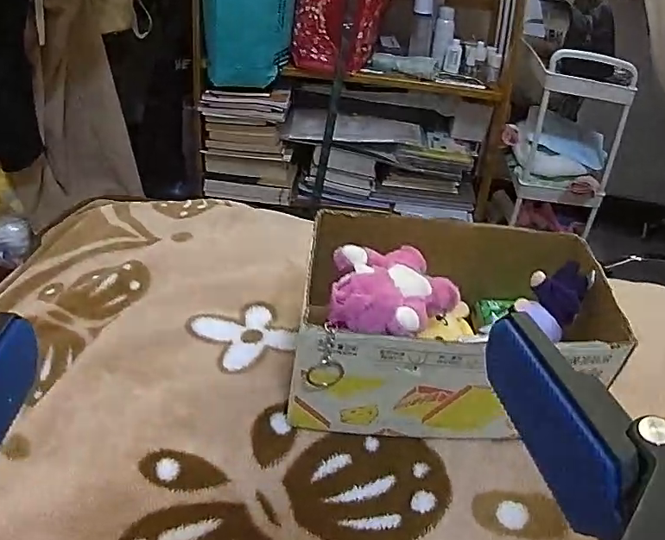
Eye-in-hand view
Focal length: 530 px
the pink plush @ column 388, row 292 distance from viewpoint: 334 mm
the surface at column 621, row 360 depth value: 348 mm
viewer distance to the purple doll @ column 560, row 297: 396 mm
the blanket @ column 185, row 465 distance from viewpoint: 353 mm
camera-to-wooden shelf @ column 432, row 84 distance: 1052 mm
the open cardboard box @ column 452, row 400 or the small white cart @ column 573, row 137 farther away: The small white cart
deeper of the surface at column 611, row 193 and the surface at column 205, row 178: The surface at column 611, row 193
